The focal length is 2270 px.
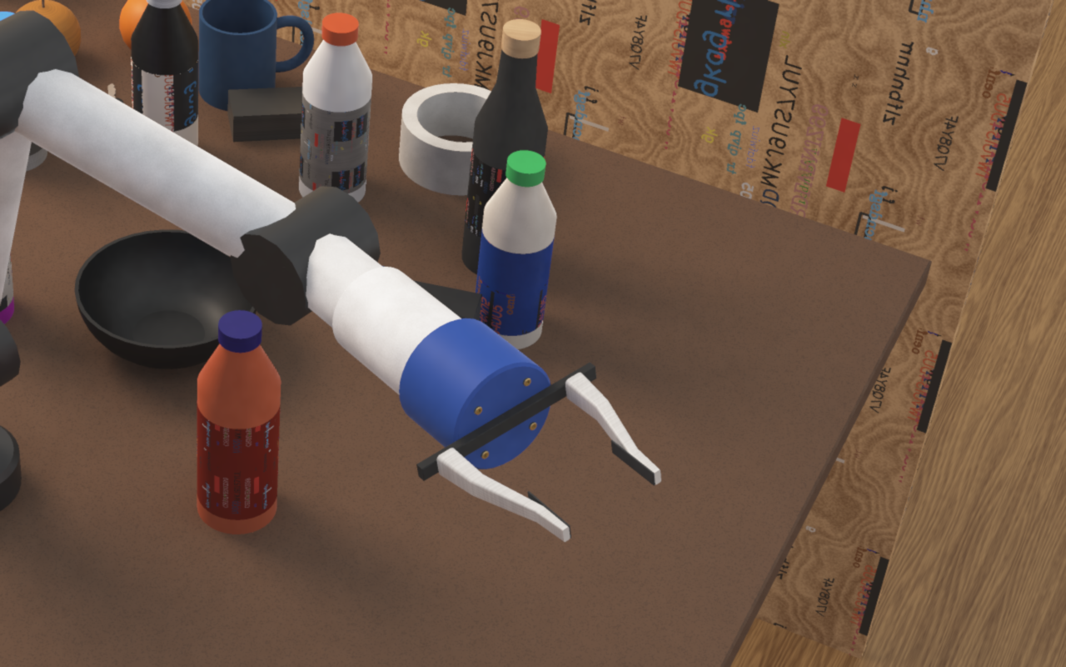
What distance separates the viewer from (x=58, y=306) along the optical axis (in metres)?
1.831

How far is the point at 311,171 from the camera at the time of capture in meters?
1.942

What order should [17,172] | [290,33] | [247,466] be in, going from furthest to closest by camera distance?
[290,33]
[247,466]
[17,172]

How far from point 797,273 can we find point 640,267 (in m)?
0.137

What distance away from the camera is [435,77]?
2.443 metres

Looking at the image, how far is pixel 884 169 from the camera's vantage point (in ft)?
7.456

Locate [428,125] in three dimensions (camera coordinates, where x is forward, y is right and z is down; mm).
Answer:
(2040, -94, -187)

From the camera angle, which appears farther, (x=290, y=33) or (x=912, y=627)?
(x=912, y=627)

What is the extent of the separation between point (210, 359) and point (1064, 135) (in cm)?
226.2

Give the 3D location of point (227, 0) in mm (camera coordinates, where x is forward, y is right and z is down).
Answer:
(2052, -276, -301)

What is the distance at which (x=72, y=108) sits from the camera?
136.0cm

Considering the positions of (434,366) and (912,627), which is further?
(912,627)

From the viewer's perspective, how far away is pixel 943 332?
7.741 feet

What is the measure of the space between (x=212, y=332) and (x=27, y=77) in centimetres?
48.8

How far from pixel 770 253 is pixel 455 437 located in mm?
779

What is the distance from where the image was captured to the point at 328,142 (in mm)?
1916

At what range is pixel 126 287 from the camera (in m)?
1.830
